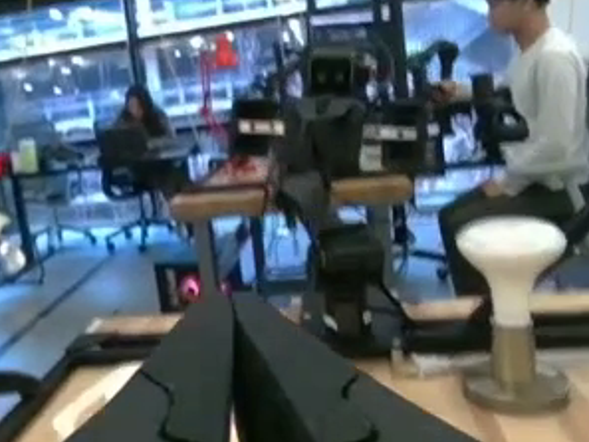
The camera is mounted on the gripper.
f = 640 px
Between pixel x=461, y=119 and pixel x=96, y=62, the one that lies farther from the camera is pixel x=96, y=62.
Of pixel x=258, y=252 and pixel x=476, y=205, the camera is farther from pixel x=258, y=252.
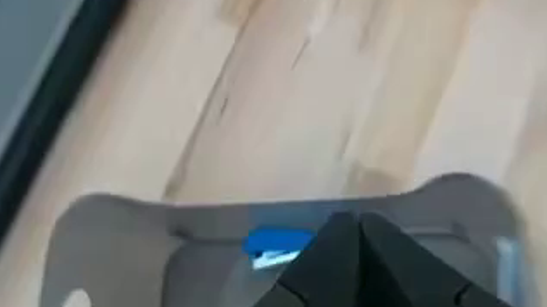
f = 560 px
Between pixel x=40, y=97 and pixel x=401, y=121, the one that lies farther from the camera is pixel x=40, y=97.
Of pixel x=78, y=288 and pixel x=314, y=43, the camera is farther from pixel x=314, y=43.
